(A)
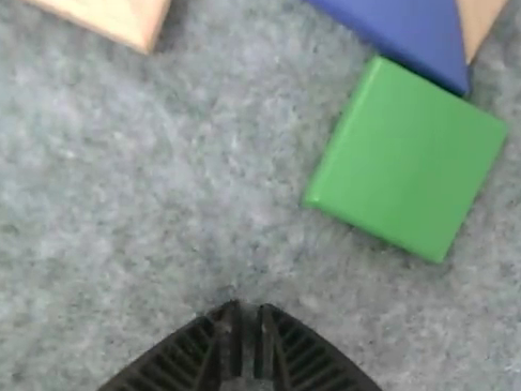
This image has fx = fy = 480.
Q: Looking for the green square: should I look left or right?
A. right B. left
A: A
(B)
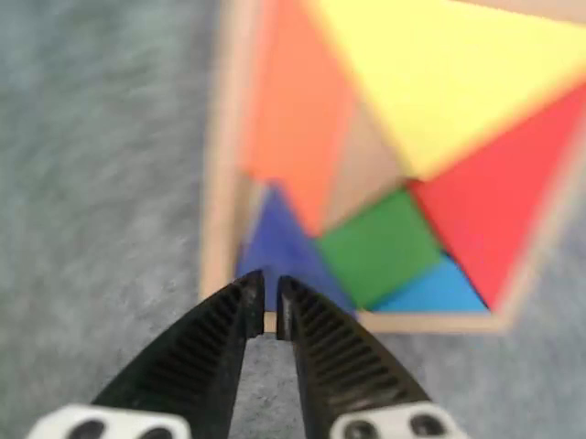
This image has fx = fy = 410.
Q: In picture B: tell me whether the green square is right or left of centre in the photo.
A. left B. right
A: B
